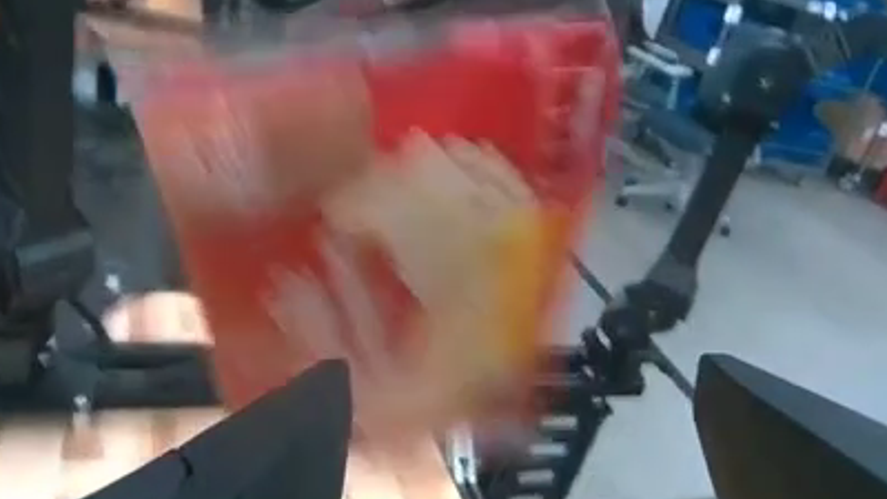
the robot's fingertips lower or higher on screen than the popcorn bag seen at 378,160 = lower
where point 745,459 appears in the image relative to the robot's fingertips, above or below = below
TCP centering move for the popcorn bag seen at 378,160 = 2.9 cm left; 2.3 cm up
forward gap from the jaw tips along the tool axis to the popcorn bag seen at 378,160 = 5.4 cm
